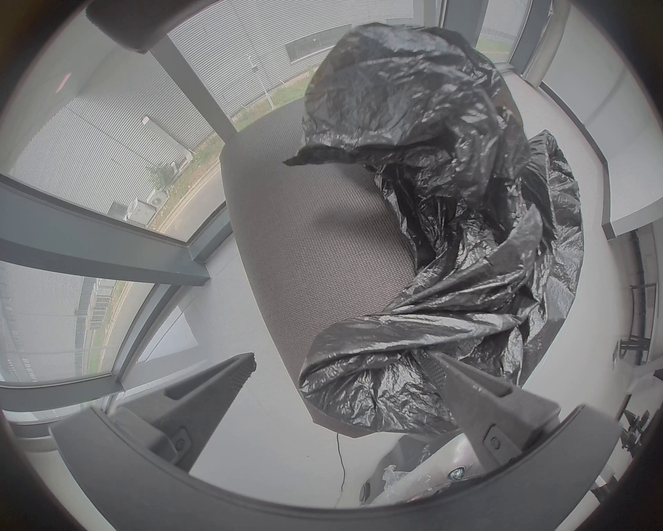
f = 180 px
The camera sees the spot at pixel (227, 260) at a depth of 651 millimetres.
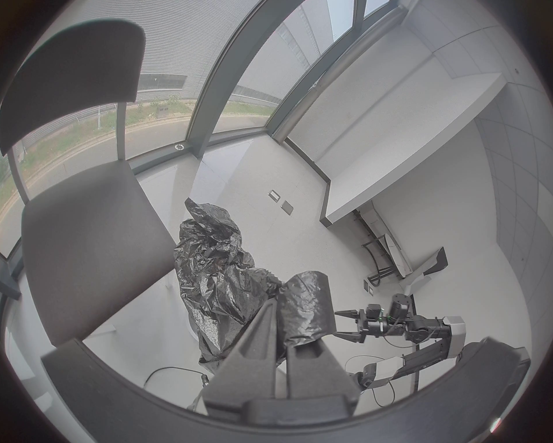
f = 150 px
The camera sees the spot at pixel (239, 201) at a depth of 1111 millimetres.
